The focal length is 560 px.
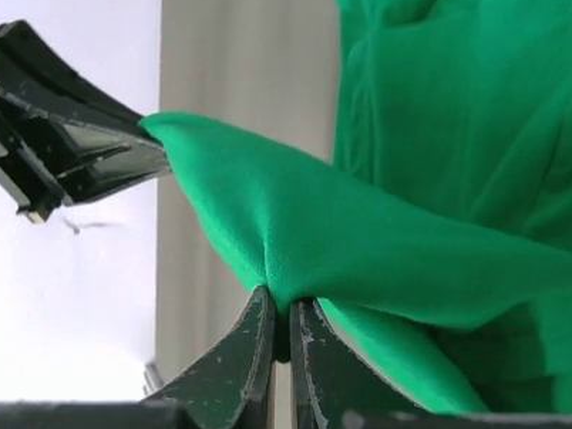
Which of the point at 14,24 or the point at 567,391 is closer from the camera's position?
the point at 567,391

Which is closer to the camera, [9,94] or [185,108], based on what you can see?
[9,94]

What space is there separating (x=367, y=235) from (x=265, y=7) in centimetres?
38.4

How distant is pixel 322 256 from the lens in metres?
0.143

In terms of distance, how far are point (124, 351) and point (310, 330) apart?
947 millimetres

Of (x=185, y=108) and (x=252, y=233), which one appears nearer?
(x=252, y=233)

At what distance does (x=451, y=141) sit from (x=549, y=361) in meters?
0.116

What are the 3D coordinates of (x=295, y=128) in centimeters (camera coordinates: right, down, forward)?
(0.8, -6.8, 44.3)

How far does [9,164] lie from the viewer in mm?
317

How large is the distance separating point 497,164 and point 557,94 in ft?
0.138

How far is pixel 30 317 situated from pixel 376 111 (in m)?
0.772

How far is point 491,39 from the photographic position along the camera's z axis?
0.831ft

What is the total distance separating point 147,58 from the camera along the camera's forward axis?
874 mm

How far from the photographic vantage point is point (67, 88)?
314 mm

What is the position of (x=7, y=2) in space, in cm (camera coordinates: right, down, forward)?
(-38.4, -29.3, 77.6)

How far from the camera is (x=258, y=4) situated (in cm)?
49.9

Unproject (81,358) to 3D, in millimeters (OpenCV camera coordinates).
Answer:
(-348, 247, 954)

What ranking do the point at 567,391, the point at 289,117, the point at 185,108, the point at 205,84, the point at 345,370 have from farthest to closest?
the point at 185,108, the point at 205,84, the point at 289,117, the point at 567,391, the point at 345,370

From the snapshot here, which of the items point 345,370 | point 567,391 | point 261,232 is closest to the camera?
point 345,370

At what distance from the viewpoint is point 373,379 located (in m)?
0.086

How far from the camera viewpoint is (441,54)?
28.5 centimetres

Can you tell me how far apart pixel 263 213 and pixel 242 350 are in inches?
2.23

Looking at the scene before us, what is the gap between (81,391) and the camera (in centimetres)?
97.0
